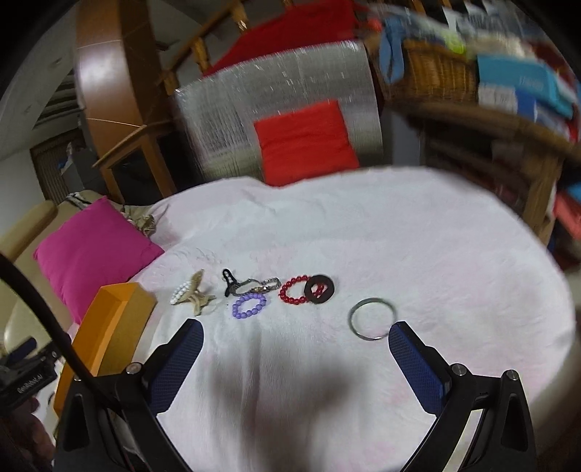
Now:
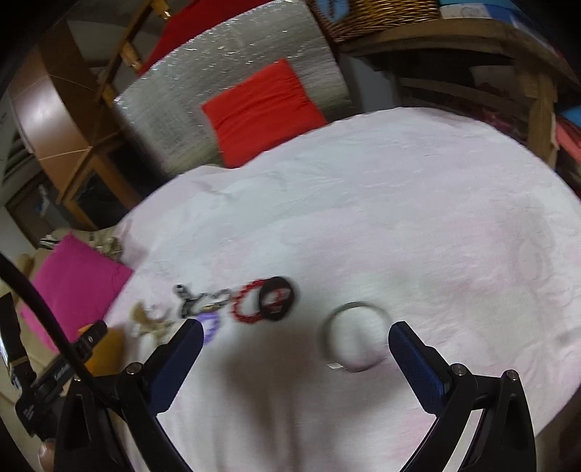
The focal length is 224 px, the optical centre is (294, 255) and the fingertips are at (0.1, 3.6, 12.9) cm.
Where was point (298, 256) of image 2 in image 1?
[334, 265]
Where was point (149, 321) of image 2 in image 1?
[198, 291]
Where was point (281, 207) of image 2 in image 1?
[321, 229]
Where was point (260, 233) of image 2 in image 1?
[305, 245]
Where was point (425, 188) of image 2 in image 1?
[430, 237]
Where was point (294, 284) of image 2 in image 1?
[332, 282]
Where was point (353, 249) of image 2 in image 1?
[376, 268]
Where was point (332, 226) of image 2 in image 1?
[362, 250]
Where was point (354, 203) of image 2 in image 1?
[378, 238]
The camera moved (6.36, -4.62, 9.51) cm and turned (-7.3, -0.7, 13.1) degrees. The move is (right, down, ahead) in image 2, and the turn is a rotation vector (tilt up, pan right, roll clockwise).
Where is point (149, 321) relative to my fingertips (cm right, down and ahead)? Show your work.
Same point in image 1: (198, 291)
Lens distortion: too large to triangulate
Depth ≈ 26.4 cm
Right of the camera ≈ -21.1 cm
Down from the camera ≈ 9.5 cm
Offset = (right, down, depth) − fingertips = (-21.1, 9.5, 26.4) − (0.1, 3.6, 12.9) = (-21.2, 5.9, 13.5) cm
Would closing now pinch that exact spot? no
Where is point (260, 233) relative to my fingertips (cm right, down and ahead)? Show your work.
Same point in image 1: (305, 245)
Lens distortion: small
With the camera's turn undone = (305, 245) rotated by (7.3, 0.7, -13.1) degrees = (302, 214)
Parallax in x = 302 − 260 = 42 px
Pixels from centre = 302 − 294 = 8 px
Depth = (focal length × move right − pixels from centre × move ahead) ÷ parallax = (224 × 6.36 − 8 × 9.51) ÷ 42 = (1424.64 − 76.08) ÷ 42 = 1348.56 ÷ 42 = 32.1 cm
Right of the camera = (x − centre x) × depth ÷ focal length = (260 − 294) × 32.1 ÷ 224 = -4.9 cm
Down from the camera = (y − centre y) × depth ÷ focal length = (233 − 255) × 32.1 ÷ 224 = -3.2 cm
Offset = (right, down, depth) − fingertips = (-4.9, -3.2, 32.1) − (0.1, 3.6, 12.9) = (-5.0, -6.8, 19.2) cm
Would closing now pinch that exact spot? no
